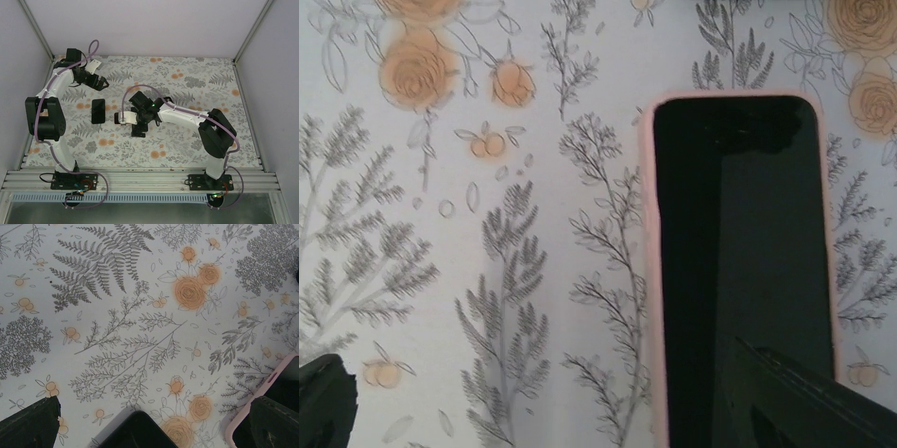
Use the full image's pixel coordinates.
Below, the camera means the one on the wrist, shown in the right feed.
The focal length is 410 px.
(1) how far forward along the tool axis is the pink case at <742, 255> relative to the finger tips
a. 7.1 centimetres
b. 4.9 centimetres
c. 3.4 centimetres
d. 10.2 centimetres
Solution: a
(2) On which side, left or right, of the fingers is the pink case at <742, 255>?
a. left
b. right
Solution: b
